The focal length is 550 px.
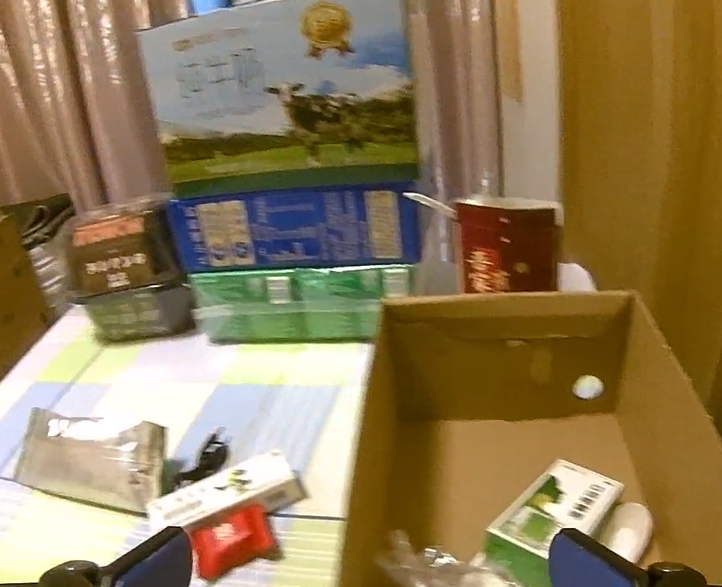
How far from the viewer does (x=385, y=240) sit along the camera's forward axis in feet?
1.90

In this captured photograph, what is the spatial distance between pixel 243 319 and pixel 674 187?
59.8 centimetres

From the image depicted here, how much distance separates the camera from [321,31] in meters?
0.48

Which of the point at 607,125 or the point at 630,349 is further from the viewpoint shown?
the point at 607,125

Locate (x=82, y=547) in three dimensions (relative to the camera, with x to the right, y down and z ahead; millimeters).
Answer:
(-247, 212, 409)

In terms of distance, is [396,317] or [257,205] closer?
[396,317]

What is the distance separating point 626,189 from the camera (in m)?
0.70

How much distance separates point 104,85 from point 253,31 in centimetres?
127.9

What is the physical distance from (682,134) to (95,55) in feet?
5.10

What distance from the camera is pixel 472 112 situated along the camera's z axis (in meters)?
1.45

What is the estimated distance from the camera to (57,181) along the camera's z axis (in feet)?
5.51

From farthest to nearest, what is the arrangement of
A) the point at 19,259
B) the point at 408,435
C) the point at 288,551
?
the point at 19,259 > the point at 408,435 > the point at 288,551

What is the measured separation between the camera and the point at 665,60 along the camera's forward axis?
60.6cm

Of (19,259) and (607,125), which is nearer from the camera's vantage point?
(607,125)

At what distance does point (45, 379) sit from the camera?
664 mm

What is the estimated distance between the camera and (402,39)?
0.47 m

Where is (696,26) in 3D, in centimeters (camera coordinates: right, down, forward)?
(42.3, -37.1, 57.4)

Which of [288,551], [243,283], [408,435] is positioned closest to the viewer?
[288,551]

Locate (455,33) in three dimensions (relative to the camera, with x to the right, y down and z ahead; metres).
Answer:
(0.241, -0.699, 1.364)

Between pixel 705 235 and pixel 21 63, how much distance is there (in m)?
1.94

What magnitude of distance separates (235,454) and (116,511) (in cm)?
12.6

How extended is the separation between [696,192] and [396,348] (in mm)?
524

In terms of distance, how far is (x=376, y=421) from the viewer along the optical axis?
0.37 meters
